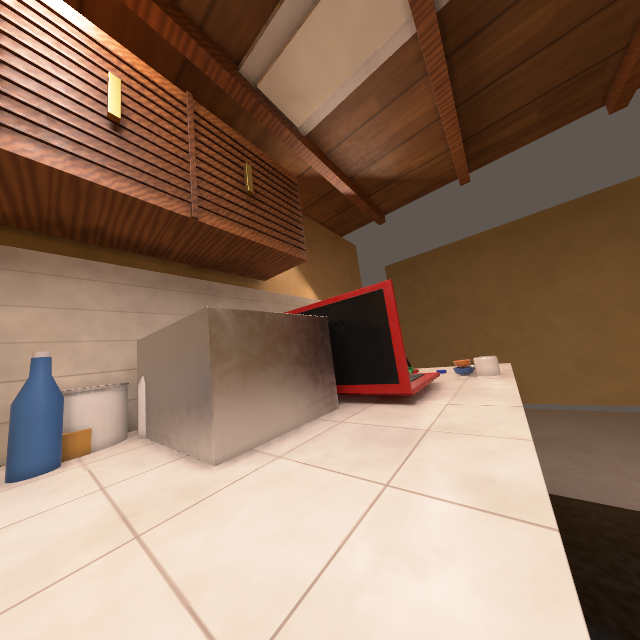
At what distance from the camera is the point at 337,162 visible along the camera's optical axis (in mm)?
2212

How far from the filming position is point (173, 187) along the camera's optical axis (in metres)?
1.121

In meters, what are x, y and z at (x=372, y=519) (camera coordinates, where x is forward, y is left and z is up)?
(0.339, -0.078, -0.298)

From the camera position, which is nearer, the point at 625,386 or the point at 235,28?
the point at 235,28

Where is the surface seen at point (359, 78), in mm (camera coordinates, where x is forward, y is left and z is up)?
(1516, -264, 1614)

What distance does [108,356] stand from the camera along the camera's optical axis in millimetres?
1100

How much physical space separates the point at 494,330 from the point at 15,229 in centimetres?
534.4

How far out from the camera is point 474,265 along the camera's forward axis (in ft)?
13.631

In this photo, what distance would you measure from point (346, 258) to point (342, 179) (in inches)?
56.35

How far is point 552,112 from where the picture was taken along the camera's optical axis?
1978 millimetres

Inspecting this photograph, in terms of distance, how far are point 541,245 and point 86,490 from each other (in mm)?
5350

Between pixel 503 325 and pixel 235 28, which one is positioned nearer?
pixel 235 28

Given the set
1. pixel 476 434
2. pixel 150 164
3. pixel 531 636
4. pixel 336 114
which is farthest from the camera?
pixel 336 114

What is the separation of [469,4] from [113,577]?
2567mm

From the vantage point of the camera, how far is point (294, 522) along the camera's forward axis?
0.354 meters

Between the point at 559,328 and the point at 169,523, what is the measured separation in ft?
16.267

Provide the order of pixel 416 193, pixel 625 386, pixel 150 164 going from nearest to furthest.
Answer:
pixel 150 164, pixel 416 193, pixel 625 386

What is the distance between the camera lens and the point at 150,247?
1.377 meters

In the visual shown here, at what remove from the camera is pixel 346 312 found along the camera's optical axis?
3.706 ft

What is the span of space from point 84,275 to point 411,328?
483.5cm

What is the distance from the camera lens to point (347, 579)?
0.836 ft

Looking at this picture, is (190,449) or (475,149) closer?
(190,449)

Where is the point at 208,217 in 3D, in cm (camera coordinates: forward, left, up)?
(123.8, 60.8, 55.9)
